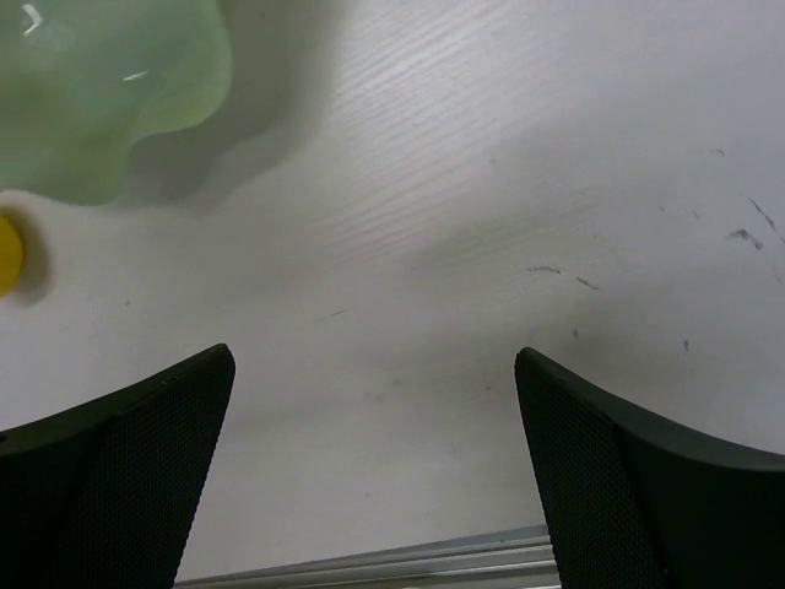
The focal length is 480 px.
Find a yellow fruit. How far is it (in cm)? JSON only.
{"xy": [12, 254], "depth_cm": 30.4}
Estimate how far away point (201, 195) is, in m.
0.28
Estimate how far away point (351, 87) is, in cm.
24.0
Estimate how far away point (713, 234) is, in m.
0.22
